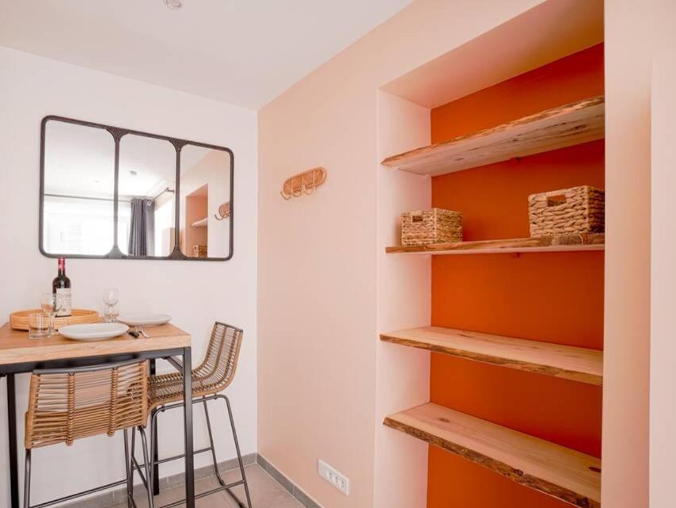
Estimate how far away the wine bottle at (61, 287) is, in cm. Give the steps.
Edges: (61, 257), (61, 316)
Actual span ~ 29.3 cm
Span in the image = 316 - 257 = 59 px
Focal length ~ 380 px
Depth = focal length * actual span / span in the image = 380 * 29.3 / 59 = 188.7 cm
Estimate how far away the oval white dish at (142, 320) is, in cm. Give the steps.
Edges: (119, 320), (171, 319)
Actual span ~ 28.7 cm
Span in the image = sqrt((171 - 119)**2 + (320 - 319)**2) = 52 px
Depth = focal length * actual span / span in the image = 380 * 28.7 / 52 = 209.7 cm
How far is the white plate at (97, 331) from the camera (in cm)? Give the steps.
Edges: (57, 332), (129, 328)
Actual span ~ 30.5 cm
Span in the image = sqrt((129 - 57)**2 + (332 - 328)**2) = 72 px
Depth = focal length * actual span / span in the image = 380 * 30.5 / 72 = 161.0 cm
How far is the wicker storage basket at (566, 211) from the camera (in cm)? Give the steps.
Edges: (527, 213), (604, 208)
Actual span ~ 24.6 cm
Span in the image = sqrt((604 - 527)**2 + (213 - 208)**2) = 77 px
Depth = focal length * actual span / span in the image = 380 * 24.6 / 77 = 121.4 cm
